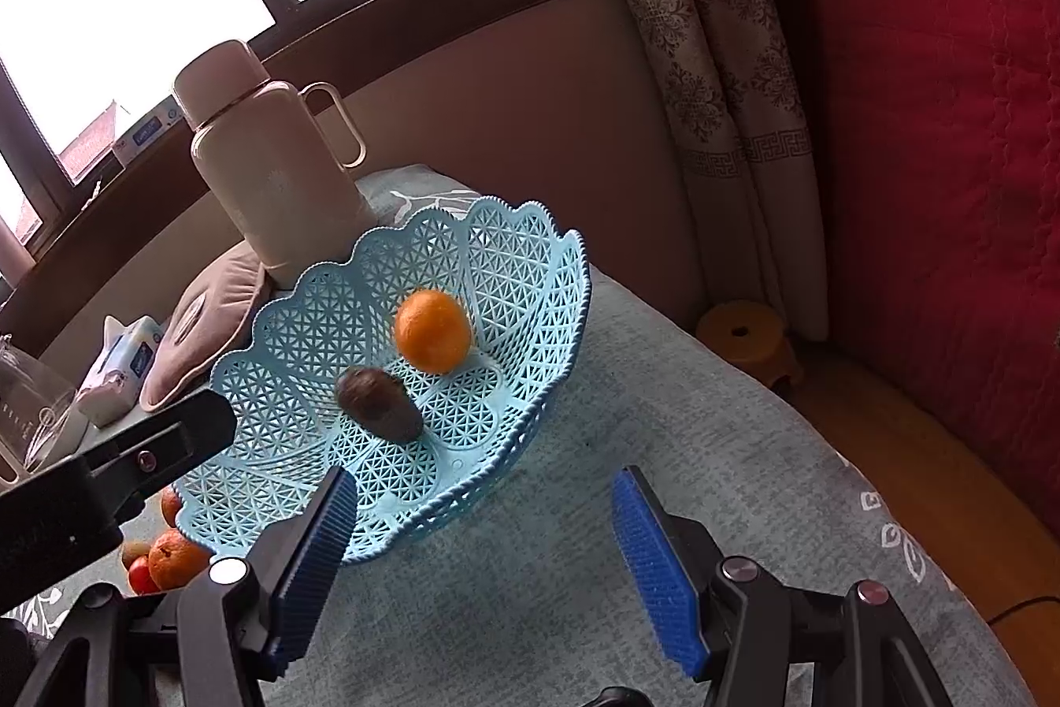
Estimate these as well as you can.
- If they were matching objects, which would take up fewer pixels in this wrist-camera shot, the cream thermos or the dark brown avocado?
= the cream thermos
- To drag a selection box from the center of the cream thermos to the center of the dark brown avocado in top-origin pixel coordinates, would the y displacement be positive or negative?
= positive
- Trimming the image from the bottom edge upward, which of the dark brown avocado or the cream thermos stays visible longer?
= the cream thermos
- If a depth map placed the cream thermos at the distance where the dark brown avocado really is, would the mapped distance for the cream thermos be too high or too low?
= too low
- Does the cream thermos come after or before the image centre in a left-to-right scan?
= before
